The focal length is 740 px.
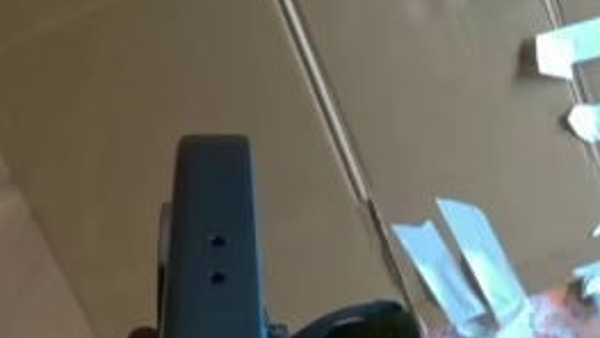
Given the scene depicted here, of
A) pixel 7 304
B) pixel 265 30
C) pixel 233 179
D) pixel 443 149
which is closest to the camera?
pixel 233 179

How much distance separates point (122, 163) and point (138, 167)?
0.89 inches

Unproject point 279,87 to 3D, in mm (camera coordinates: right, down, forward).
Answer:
(-29, -106, 964)

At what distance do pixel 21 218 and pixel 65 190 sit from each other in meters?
0.069

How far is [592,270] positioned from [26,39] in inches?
32.82

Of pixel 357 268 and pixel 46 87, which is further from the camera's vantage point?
pixel 357 268

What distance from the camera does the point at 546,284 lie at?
1.088 m

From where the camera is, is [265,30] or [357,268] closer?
[265,30]

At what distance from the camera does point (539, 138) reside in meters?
1.014

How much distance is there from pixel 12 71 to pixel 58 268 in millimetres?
284

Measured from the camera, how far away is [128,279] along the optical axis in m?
1.052

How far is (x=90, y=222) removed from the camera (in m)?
1.021

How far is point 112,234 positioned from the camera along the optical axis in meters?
1.028

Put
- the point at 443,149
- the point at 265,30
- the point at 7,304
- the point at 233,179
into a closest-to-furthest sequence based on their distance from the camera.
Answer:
the point at 233,179, the point at 7,304, the point at 265,30, the point at 443,149

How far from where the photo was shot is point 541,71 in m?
0.985

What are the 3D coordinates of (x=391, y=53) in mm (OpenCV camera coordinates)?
(114, -149, 961)

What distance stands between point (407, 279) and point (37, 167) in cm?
53.3

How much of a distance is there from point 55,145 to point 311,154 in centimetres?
34.6

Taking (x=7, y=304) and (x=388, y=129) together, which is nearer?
(x=7, y=304)

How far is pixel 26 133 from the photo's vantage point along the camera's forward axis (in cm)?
97.6

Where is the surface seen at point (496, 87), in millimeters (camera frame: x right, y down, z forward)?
(250, -107, 987)

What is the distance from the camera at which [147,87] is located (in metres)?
0.958

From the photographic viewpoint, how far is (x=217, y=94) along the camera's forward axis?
964mm
